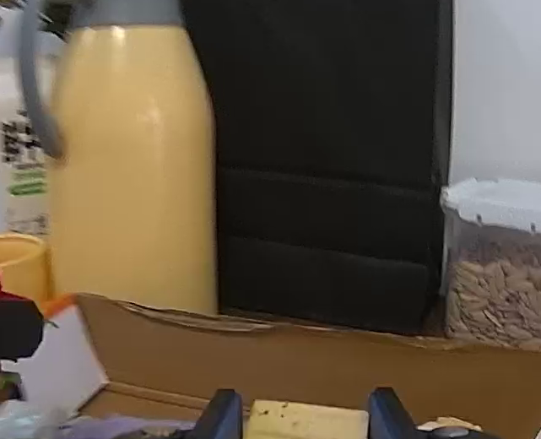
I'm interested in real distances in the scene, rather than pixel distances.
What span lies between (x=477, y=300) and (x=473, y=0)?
284 mm

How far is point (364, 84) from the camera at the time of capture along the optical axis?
0.50m

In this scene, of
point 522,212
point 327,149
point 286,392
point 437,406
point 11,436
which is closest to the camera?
point 11,436

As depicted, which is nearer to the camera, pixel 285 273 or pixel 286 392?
pixel 286 392

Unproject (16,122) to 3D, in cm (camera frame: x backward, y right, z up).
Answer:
(-56.3, -24.3, 9.4)

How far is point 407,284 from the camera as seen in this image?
0.52 m

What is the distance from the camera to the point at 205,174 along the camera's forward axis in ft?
1.60

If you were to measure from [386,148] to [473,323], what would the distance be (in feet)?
0.52

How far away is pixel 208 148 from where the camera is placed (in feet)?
1.59

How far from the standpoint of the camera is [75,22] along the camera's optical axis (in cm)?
44.8

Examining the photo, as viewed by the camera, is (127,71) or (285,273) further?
(285,273)

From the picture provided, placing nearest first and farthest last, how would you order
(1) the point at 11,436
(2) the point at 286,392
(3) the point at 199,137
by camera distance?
(1) the point at 11,436 < (2) the point at 286,392 < (3) the point at 199,137

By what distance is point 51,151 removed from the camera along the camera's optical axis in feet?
1.43

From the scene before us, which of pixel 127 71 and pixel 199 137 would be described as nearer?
pixel 127 71

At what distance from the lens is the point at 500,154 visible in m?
0.57

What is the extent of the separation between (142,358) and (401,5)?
328mm

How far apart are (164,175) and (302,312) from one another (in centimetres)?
18.9

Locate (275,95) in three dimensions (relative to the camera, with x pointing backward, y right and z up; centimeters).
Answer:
(-54.2, 0.4, 10.8)

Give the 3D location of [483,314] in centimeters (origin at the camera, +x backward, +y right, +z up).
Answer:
(-48.1, 17.0, -7.5)

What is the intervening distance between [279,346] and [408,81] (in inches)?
9.39

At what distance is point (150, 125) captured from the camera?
446 millimetres

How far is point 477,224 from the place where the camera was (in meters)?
0.46

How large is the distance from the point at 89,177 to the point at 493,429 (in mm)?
323
